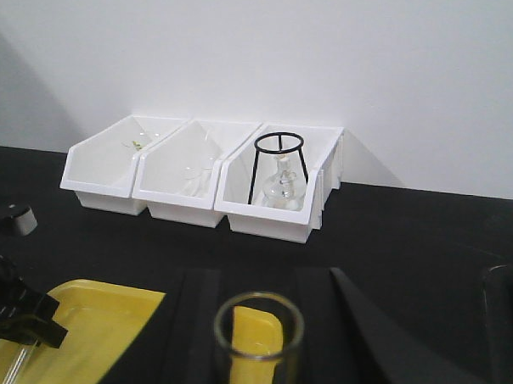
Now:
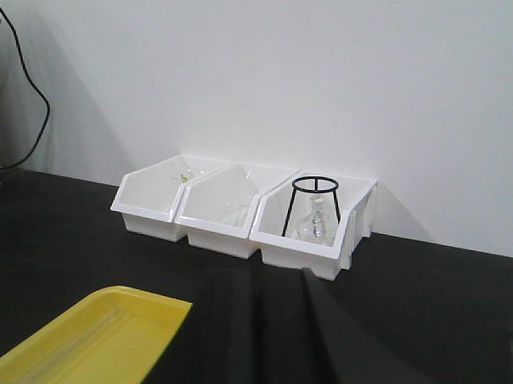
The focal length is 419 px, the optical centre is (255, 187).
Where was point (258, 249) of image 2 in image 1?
[225, 216]
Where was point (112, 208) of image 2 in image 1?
[62, 185]
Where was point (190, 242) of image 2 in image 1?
[152, 215]
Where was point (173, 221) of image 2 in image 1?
[131, 196]
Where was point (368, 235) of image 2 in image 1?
[337, 186]
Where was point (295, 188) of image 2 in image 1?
[258, 150]
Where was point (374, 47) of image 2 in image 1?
out of view
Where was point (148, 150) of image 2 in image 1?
[94, 112]
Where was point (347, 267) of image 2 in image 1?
[318, 227]
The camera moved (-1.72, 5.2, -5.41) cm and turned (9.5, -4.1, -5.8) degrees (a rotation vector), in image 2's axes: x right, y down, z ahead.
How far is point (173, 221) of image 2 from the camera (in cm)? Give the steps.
In image 1: (131, 196)
Lens distortion: small
Corrected for the turn = (131, 196) rotated by (-9.5, 4.1, 5.8) degrees = (158, 254)
Shift in y = 254 − 221 = 33 px
Pixels from centre = 254 − 187 = 67 px
Depth = (focal length × move down − pixels from centre × move ahead) / shift = (419 × 5.2 − 67 × (-5.41)) / 33 = (2178.8 − (-362.47)) / 33 = 2541.27 / 33 = 77.0 cm
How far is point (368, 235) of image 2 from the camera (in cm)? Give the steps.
In image 1: (337, 186)
Lens distortion: small
Corrected for the turn = (337, 186) rotated by (-9.5, 4.1, 5.8) degrees = (366, 267)
Shift in y = 267 − 235 = 32 px
Pixels from centre = 267 − 187 = 80 px
Depth = (focal length × move down − pixels from centre × move ahead) / shift = (419 × 5.2 − 80 × (-5.41)) / 32 = (2178.8 − (-432.8)) / 32 = 2611.6 / 32 = 81.6 cm
